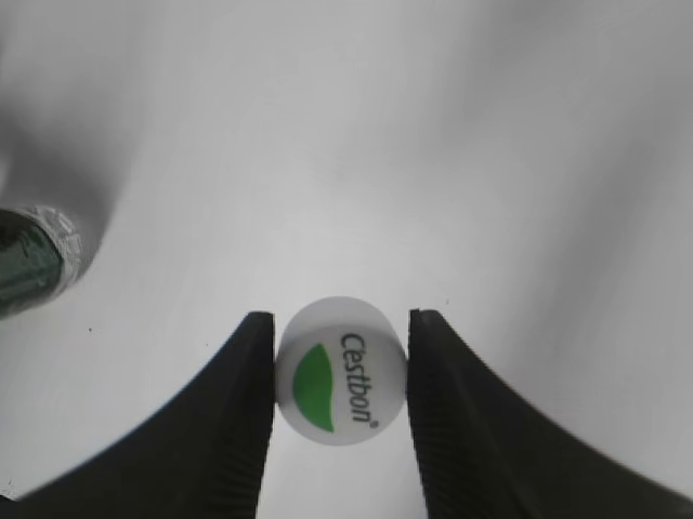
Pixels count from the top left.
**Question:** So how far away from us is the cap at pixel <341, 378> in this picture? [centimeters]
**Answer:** It's about 11.6 cm away.

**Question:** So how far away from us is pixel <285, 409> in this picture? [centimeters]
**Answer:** It's about 11.8 cm away.

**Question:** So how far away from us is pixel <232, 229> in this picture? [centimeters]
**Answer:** It's about 29.1 cm away.

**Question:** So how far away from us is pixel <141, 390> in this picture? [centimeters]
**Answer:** It's about 31.9 cm away.

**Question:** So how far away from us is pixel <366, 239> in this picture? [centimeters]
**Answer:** It's about 28.0 cm away.

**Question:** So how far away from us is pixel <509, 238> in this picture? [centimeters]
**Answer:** It's about 26.8 cm away.

